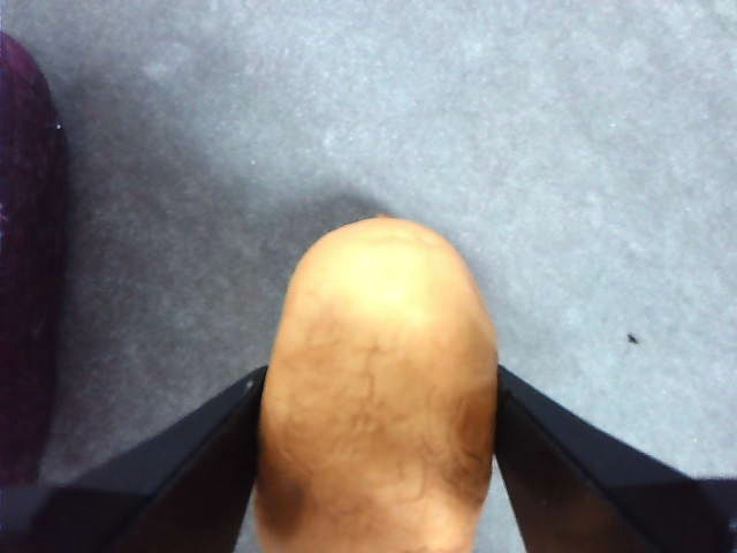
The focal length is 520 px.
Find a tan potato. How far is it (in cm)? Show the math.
Pixel: (380, 402)
Edge pixels: (266, 381), (495, 394)
Span in pixels = sqrt((495 - 266)^2 + (394 - 381)^2) = 229 px
True span: about 4.9 cm
Distance = focal length * true span / span in pixels = 520 * 4.9 / 229 = 11.1 cm
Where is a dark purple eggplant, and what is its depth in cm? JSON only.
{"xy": [31, 133], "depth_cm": 14.7}
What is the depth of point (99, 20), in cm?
16.7
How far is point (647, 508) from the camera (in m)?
0.080
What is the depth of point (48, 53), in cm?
16.6
